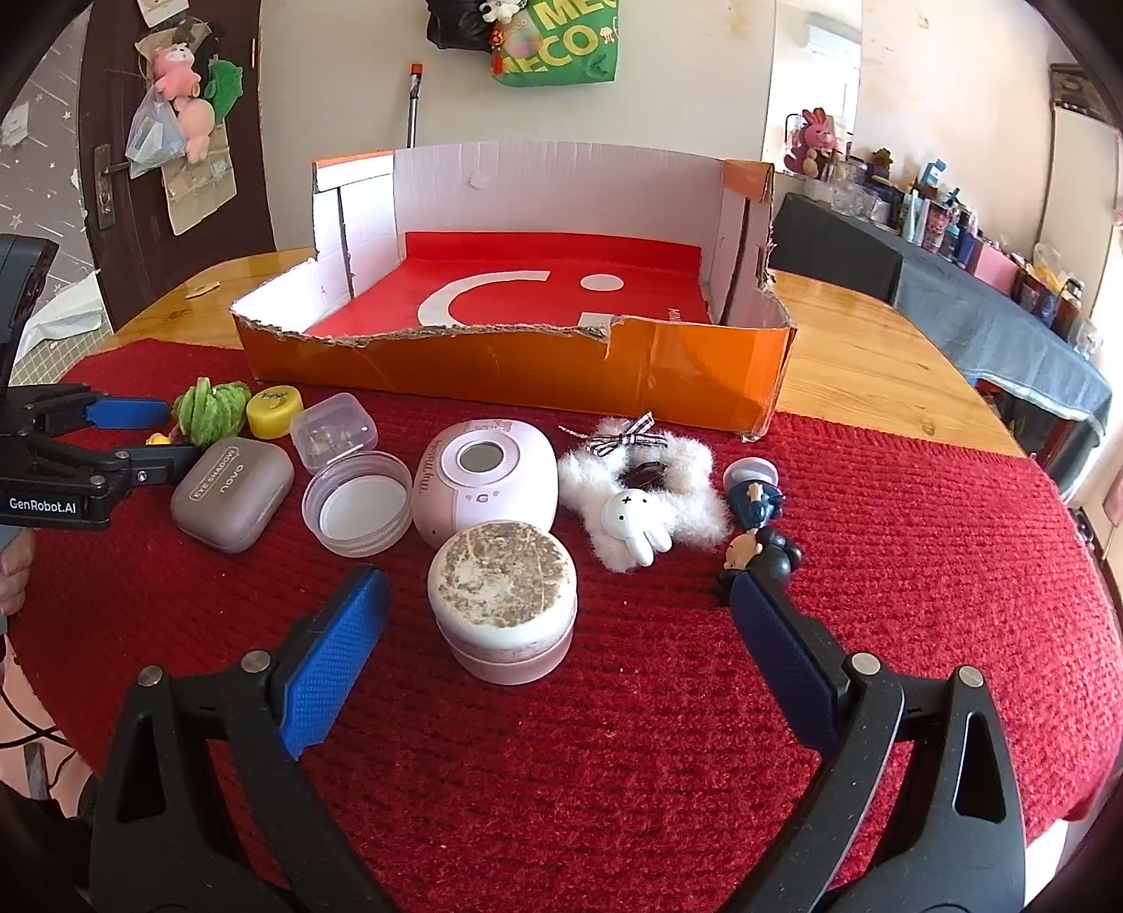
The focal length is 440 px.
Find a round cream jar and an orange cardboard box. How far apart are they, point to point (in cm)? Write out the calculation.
Round cream jar: pixel (502, 601), depth ≈ 9.3 cm
Orange cardboard box: pixel (520, 366), depth ≈ 16.4 cm
Gap across the image ≈ 6.8 cm
Depth gap = 16.4 - 9.3 = 7.1 cm
Distance = sqrt(gap across the image^2 + depth gap^2) = sqrt(6.8^2 + 7.1^2) = 9.8 cm
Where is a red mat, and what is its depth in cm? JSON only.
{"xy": [878, 562], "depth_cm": 12.8}
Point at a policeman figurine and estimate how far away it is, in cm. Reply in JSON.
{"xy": [755, 524], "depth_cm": 13.5}
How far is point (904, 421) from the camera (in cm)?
20.2
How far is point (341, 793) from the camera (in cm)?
7.7
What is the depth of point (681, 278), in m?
0.311
